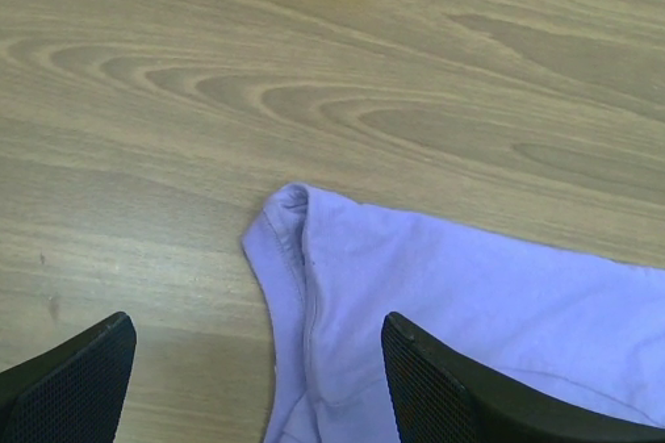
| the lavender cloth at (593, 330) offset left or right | right 18.3 cm |
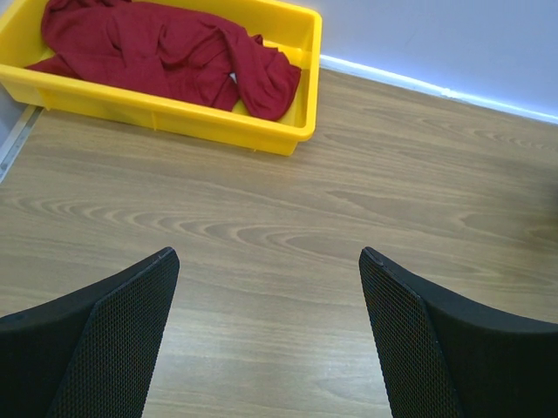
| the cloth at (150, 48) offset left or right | left 16.4 cm |
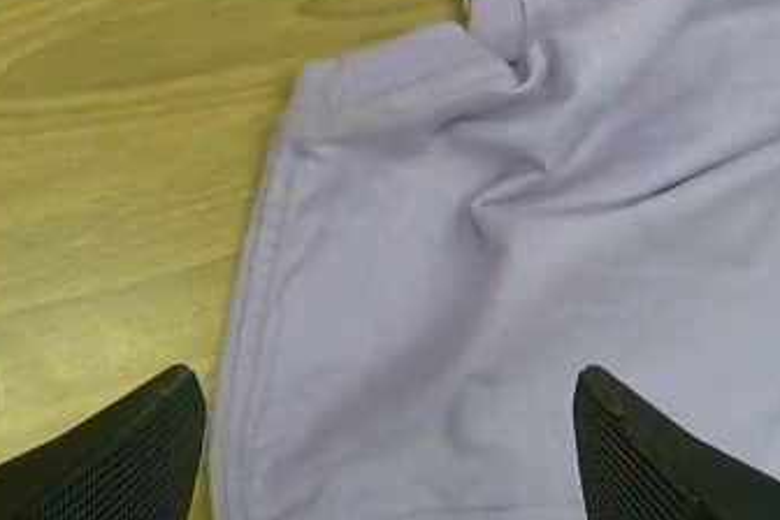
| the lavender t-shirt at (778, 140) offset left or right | right 13.1 cm |
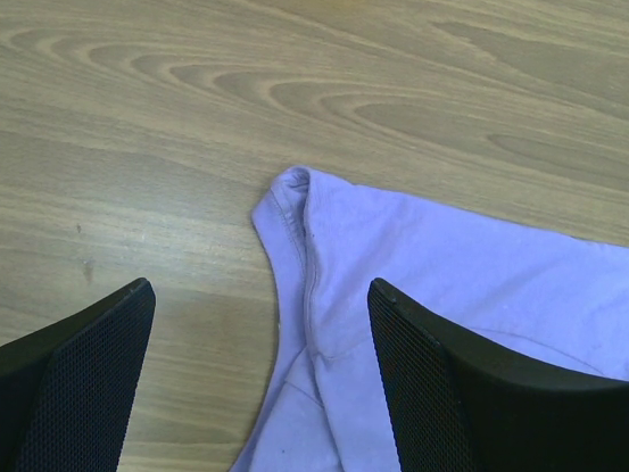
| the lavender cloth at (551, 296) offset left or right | right 18.3 cm |
